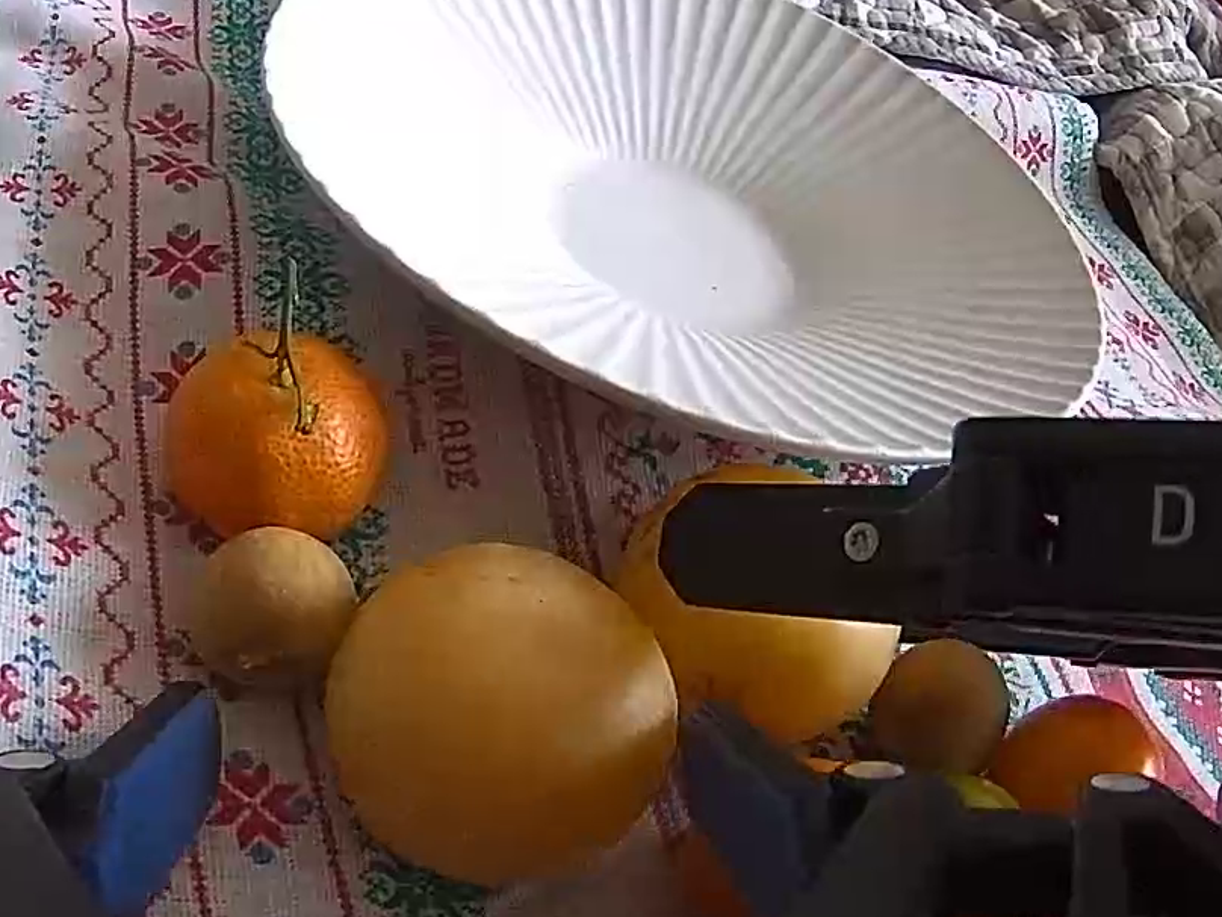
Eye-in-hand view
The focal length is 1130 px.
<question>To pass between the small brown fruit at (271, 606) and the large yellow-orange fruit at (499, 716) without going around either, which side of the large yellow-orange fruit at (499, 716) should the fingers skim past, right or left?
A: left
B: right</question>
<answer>A</answer>
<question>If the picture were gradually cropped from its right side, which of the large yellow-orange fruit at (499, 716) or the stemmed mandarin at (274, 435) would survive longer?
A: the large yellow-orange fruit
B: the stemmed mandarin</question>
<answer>B</answer>
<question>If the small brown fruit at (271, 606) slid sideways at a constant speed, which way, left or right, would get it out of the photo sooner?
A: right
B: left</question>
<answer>B</answer>
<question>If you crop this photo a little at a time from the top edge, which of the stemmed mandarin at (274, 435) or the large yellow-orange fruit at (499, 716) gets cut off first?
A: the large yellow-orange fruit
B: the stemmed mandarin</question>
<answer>B</answer>
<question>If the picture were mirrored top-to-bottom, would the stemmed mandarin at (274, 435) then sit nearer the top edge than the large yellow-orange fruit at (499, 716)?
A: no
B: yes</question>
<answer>A</answer>
